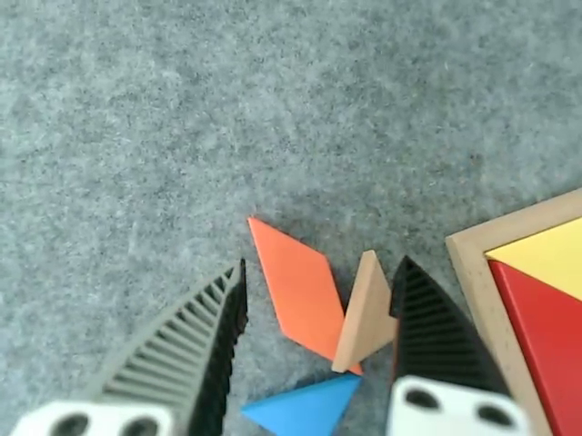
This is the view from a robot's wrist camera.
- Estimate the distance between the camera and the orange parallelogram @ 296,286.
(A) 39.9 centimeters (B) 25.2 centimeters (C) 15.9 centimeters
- (C)
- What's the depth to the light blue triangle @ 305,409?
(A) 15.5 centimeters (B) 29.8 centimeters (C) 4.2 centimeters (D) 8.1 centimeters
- (A)
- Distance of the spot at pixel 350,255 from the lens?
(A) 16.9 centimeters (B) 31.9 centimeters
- (A)
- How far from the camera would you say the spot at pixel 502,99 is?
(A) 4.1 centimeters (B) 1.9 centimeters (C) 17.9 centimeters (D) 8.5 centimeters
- (C)
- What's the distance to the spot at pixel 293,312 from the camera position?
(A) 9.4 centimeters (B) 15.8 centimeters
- (B)
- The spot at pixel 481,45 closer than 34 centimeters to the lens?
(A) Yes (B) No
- (A)
